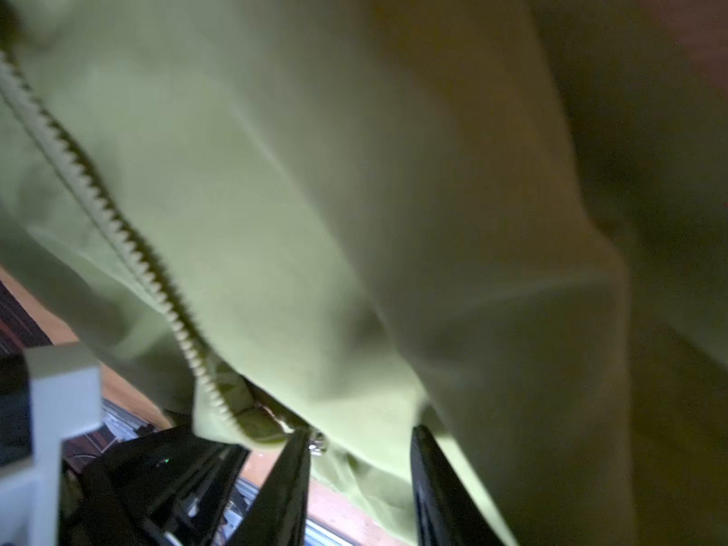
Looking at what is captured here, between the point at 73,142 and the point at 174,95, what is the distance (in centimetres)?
3.9

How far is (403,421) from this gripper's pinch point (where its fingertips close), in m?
0.017

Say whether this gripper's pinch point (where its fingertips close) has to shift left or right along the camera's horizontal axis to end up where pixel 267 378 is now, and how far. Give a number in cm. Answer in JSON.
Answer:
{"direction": "left", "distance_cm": 3.1}

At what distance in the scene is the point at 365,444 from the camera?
10.8 centimetres

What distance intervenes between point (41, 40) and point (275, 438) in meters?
0.139

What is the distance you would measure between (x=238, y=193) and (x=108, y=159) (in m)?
0.038

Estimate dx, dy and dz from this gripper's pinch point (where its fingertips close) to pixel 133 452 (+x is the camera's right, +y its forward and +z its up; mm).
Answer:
(-126, 73, -44)

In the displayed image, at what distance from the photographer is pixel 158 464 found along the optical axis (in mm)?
166

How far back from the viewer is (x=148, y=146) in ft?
0.225

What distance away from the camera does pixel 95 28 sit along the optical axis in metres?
0.060

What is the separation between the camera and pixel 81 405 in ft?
0.389

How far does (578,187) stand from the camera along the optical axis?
0.066 meters

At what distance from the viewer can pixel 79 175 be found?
0.253 feet

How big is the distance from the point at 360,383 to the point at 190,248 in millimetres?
61

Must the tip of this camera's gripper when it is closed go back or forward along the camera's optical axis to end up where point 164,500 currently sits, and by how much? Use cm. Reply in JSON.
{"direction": "forward", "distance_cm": 6.0}

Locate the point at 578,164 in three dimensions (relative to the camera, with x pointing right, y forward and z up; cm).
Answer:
(4.5, 6.4, 2.1)

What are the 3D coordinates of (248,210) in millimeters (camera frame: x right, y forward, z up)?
(-27, 70, 13)

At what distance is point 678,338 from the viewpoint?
0.235 feet

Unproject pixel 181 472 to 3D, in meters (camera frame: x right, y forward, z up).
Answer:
(-0.099, 0.164, -0.101)

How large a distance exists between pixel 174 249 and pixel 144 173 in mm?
20

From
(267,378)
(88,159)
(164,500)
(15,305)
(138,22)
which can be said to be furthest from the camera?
(15,305)

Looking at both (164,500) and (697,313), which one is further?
(164,500)

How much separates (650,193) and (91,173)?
13.0 cm

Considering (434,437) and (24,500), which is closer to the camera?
(434,437)

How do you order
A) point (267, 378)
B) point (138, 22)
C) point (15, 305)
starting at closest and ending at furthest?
point (138, 22) → point (267, 378) → point (15, 305)

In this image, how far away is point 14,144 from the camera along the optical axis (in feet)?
0.266
